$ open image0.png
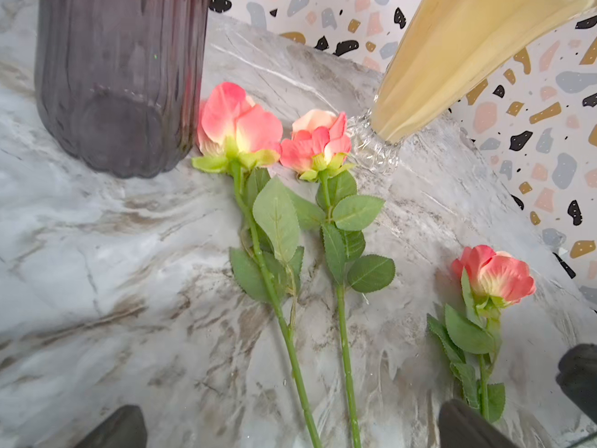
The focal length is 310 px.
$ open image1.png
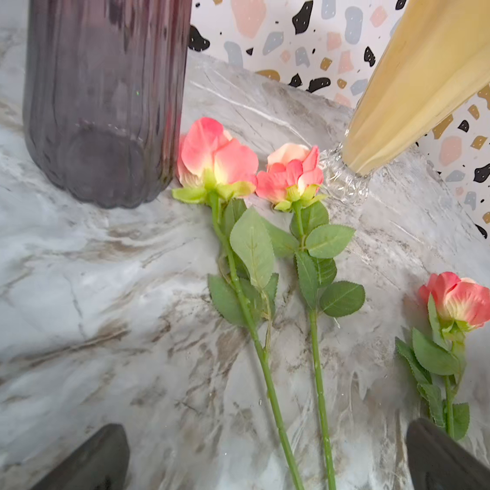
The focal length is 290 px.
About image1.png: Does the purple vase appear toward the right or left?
Left.

